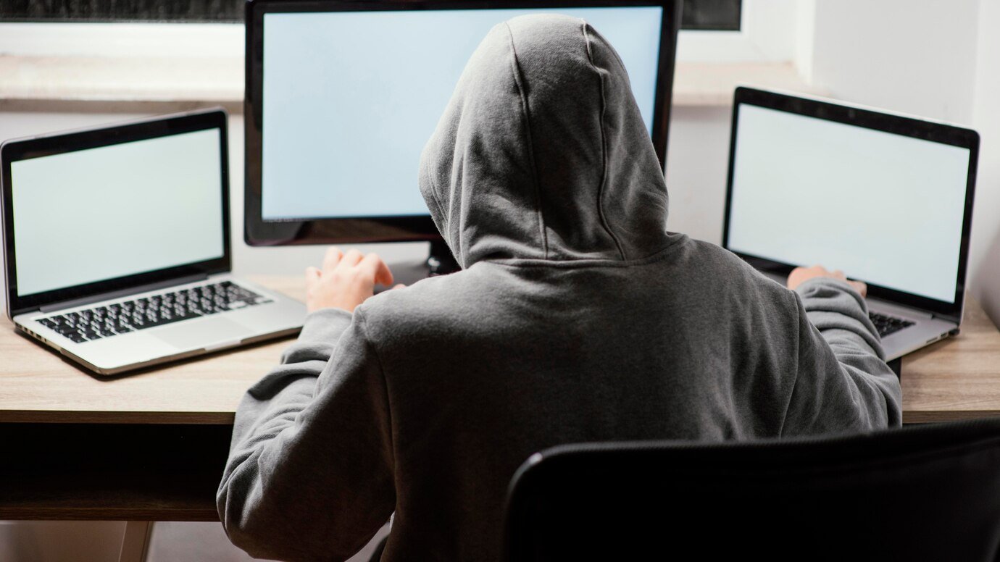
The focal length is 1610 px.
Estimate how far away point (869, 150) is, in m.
1.93
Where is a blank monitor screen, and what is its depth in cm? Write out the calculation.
Position in the image: (387, 99)
Endpoints: (264, 141), (660, 6)
Size in pixels = √((660 - 264)² + (141 - 6)²) = 418 px
Real size ≈ 50.1 cm
Depth = focal length × real size / size in pixels = 1610 × 50.1 / 418 = 193.0 cm
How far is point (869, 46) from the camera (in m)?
2.15
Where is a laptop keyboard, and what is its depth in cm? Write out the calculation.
Position in the image: (153, 311)
Endpoints: (41, 323), (269, 299)
Size in pixels = √((269 - 41)² + (323 - 299)²) = 229 px
Real size ≈ 27.0 cm
Depth = focal length × real size / size in pixels = 1610 × 27.0 / 229 = 189.8 cm
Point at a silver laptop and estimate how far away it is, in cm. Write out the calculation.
Position in the image: (855, 204)
Endpoints: (733, 120), (963, 278)
Size in pixels = √((963 - 733)² + (278 - 120)²) = 279 px
Real size ≈ 33.8 cm
Depth = focal length × real size / size in pixels = 1610 × 33.8 / 279 = 195.0 cm
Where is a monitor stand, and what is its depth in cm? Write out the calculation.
Position in the image: (424, 266)
Endpoints: (375, 288), (453, 256)
Size in pixels = √((453 - 375)² + (288 - 256)²) = 84 px
Real size ≈ 10.7 cm
Depth = focal length × real size / size in pixels = 1610 × 10.7 / 84 = 205.1 cm
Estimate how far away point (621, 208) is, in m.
1.42
